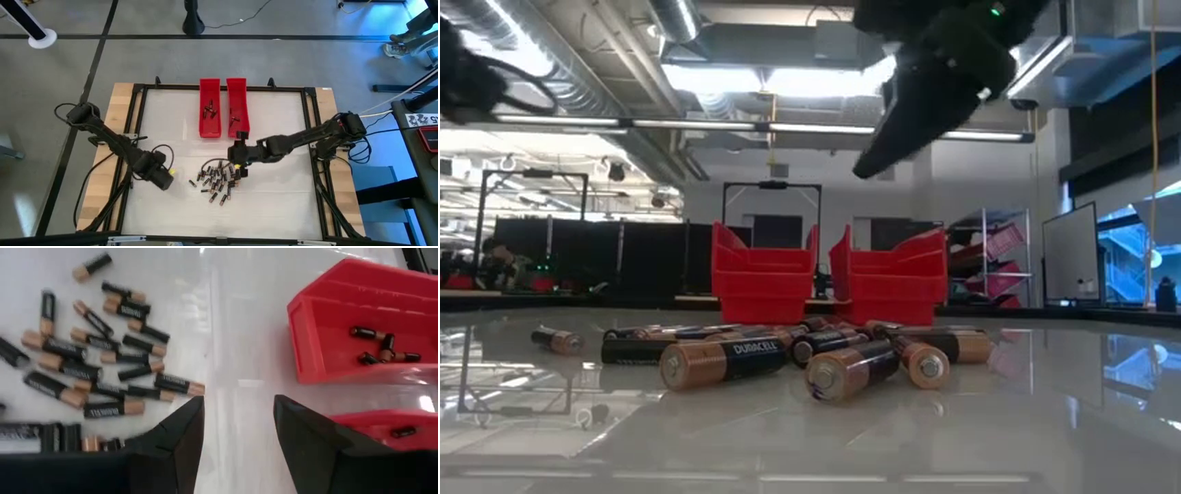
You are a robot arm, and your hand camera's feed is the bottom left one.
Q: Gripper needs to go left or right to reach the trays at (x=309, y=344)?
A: Right.
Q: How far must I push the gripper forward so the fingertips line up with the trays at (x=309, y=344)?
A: Around 12.4 centimetres forward.
